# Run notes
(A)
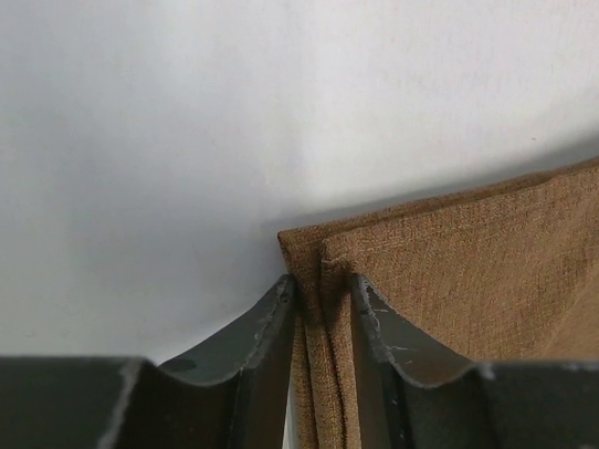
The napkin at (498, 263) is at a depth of 181 millimetres.
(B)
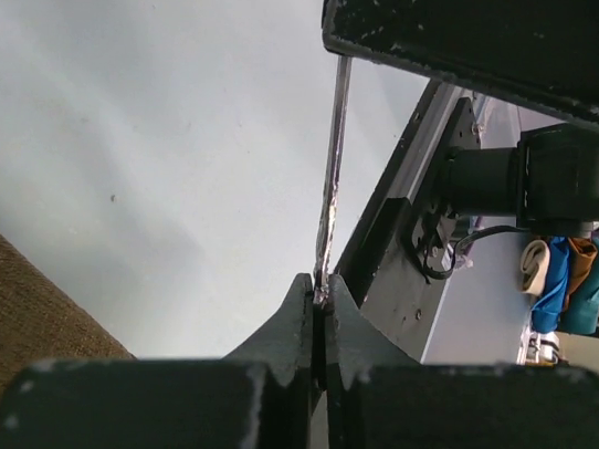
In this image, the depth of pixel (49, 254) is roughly 148 millimetres.
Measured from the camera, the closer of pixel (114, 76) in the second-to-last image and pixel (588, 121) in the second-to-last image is pixel (114, 76) in the second-to-last image.
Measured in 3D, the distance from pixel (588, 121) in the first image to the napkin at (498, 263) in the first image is 88 millimetres.
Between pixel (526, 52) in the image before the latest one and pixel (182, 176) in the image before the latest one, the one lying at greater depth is pixel (526, 52) in the image before the latest one.
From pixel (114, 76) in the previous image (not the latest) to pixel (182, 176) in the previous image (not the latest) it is 30 millimetres.
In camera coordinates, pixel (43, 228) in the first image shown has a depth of 112 millimetres.
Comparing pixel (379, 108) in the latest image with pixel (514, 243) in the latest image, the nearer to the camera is pixel (379, 108) in the latest image.
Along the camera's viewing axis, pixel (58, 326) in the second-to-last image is 119 millimetres out.
